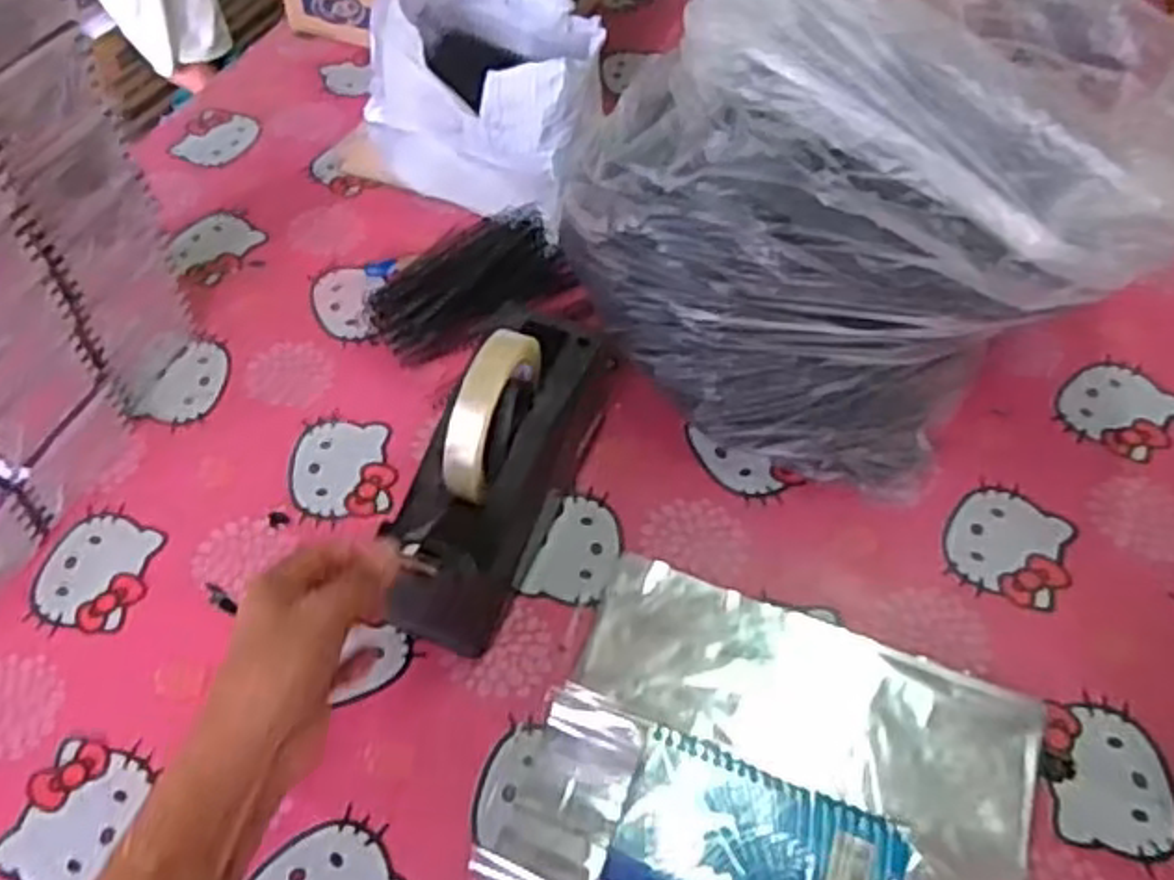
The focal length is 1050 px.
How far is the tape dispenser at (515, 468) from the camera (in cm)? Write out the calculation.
Edge pixels: (568, 323), (414, 638)
True span ≈ 21.6 cm
Span in the image = sqrt((568 - 414)^2 + (638 - 323)^2) = 351 px
Distance from the camera = focal length * true span / span in the image = 1050 * 21.6 / 351 = 64.6 cm
